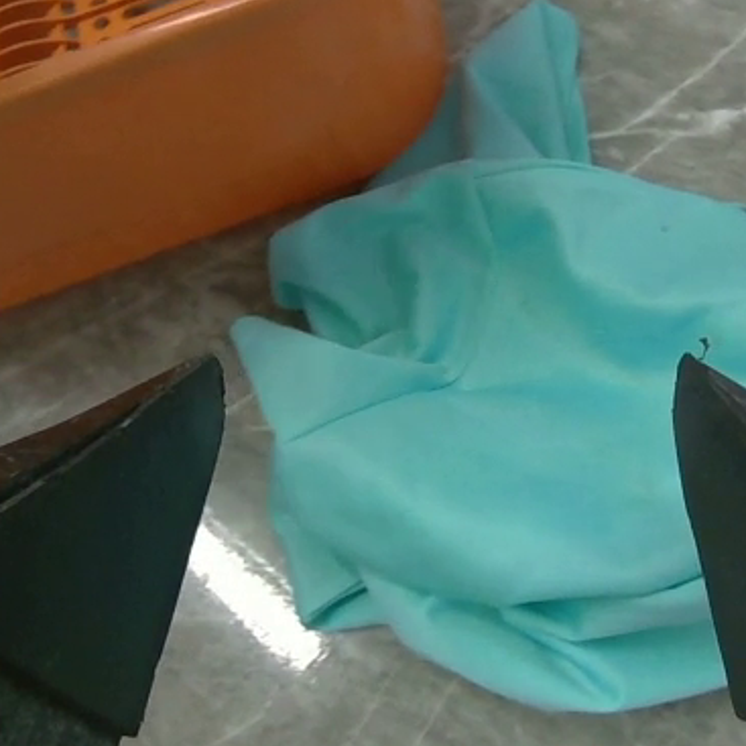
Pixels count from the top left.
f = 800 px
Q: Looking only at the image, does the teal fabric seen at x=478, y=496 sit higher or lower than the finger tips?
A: lower
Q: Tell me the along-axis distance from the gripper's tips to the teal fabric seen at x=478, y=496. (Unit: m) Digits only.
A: 0.045
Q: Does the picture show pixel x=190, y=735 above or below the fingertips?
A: below
